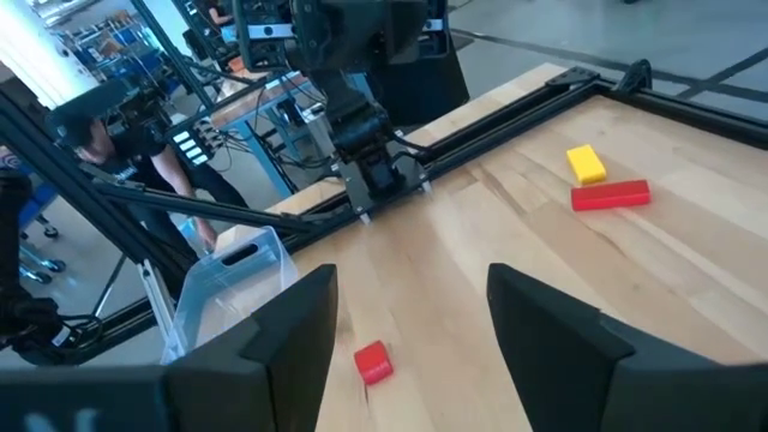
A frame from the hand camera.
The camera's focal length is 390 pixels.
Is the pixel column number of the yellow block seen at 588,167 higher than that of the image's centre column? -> Yes.
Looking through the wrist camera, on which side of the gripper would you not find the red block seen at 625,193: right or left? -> Left.
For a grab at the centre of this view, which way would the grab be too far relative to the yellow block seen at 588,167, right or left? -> Left.
